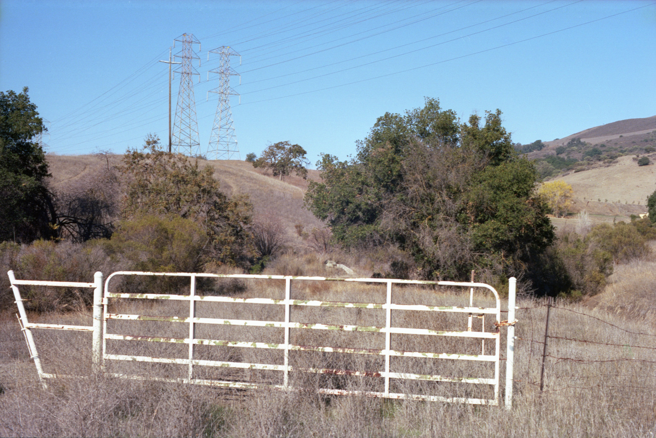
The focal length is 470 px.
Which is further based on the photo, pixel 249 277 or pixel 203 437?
pixel 249 277

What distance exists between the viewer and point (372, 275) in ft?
79.6

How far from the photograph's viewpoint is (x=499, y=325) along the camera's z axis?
525 centimetres

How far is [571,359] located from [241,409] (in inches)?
155

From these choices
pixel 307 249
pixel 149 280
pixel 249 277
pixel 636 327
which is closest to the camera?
pixel 249 277

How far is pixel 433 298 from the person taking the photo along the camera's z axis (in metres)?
13.9

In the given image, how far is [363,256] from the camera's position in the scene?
23.0 m

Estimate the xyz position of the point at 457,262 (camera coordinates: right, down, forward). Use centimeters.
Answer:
(530, 179, 1933)

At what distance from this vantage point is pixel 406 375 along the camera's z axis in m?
5.22

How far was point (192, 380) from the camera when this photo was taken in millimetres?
5406

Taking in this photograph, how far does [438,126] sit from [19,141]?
18.5 meters

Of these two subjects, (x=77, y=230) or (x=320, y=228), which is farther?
(x=320, y=228)

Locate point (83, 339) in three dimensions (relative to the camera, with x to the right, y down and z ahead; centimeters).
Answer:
(-356, 176, 688)

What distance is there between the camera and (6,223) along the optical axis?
19.2 metres

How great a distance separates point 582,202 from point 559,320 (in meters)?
70.7

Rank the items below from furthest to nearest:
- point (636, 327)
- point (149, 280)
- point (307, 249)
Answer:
point (307, 249)
point (149, 280)
point (636, 327)

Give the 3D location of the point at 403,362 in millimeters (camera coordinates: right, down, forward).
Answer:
(1038, 1978, 6512)

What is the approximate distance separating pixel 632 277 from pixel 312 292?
56.4 ft

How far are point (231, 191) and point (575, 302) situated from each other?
119 feet

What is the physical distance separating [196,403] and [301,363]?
135cm

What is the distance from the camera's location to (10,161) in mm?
19609

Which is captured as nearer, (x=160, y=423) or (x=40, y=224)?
(x=160, y=423)

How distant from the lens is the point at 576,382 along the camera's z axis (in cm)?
600
